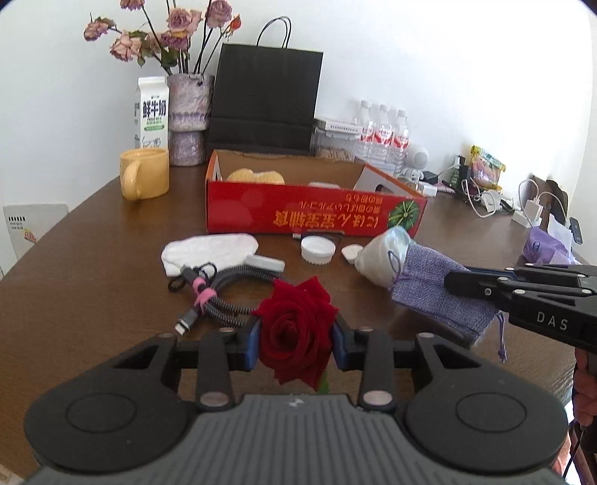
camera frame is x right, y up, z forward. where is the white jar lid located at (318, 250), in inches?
(1.0, 0.0, 12.7)
